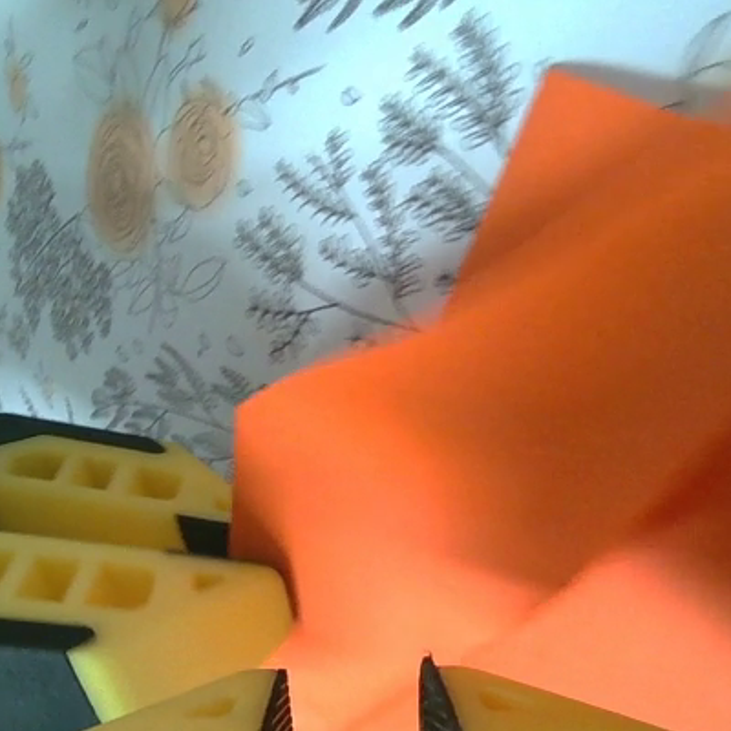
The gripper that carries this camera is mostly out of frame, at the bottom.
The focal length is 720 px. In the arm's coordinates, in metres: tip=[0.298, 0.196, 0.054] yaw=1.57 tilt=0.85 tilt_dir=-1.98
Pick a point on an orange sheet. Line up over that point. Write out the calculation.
Orange sheet: pixel (662, 282)
Going straight down, the gripper lands at: (499, 625)
Gap right in the image ≈ 0.025 m
Gap up in the image ≈ 0.053 m
Image right, in the arm's axes = (cos(yaw), sin(yaw)) = (cos(1.57), sin(1.57)) = (0.001, 1.000)
Image up, in the arm's axes = (-sin(yaw), cos(yaw)) = (-1.000, 0.001)
Move = gap right × image right + gap up × image up = 0.025 × (0.001, 1.000) + 0.053 × (-1.000, 0.001) = (-0.053, 0.025) m
Goal = tip + move = (0.298, 0.196) + (-0.053, 0.025) = (0.245, 0.221) m
Distance to move = √((-0.053)² + 0.025²) = 0.059 m
Lined up before the move (within 0.02 m)? 0.059 ≥ 0.02, so no
